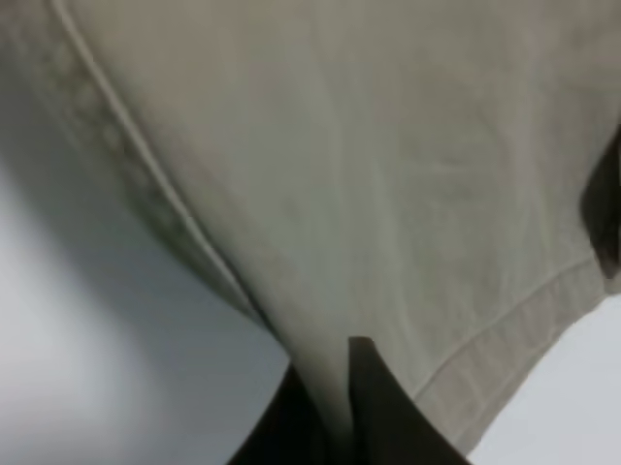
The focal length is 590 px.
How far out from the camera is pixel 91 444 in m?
0.16

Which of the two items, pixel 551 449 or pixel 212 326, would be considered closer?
pixel 212 326

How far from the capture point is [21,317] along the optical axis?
148 millimetres

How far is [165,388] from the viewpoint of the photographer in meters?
0.16

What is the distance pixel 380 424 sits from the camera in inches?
3.28

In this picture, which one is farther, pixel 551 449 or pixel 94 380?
pixel 551 449

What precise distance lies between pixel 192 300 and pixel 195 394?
2.7cm

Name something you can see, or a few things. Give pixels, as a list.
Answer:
- khaki jeans (369, 174)

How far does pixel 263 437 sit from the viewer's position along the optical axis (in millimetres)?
80

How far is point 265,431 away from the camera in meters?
0.08

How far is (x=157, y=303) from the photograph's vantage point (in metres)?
0.15

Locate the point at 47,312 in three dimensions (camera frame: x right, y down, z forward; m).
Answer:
(-0.066, 0.020, 0.147)

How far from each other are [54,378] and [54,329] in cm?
1.4

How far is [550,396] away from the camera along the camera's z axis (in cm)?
24.9

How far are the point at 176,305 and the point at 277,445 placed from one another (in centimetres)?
8.6

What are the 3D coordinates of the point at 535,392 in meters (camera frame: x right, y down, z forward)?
(0.091, 0.066, 0.245)

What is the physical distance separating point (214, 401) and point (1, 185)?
7.9cm

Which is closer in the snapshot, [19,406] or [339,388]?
[339,388]
